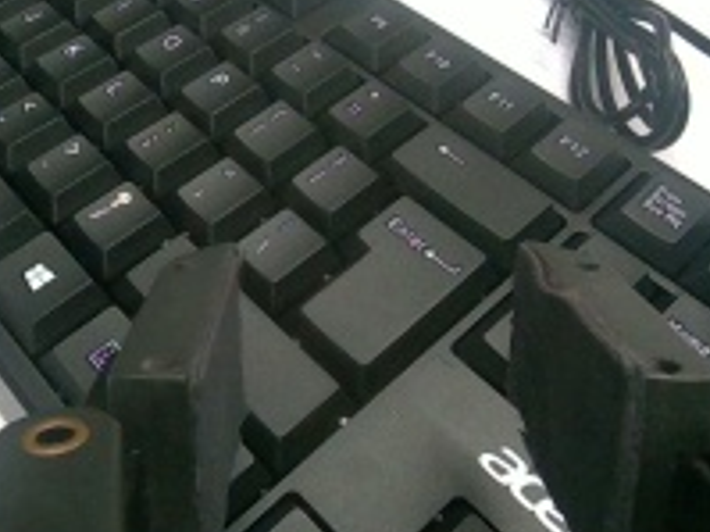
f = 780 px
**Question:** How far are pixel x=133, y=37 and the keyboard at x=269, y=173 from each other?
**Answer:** 5.7cm

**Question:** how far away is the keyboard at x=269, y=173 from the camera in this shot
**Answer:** 16.0cm

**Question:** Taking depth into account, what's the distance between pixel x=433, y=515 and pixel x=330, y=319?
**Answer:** 3.8cm

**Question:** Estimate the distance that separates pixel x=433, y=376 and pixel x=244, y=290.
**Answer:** 3.9cm

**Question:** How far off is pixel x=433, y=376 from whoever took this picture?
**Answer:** 13.7cm

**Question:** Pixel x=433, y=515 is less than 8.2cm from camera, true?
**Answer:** no

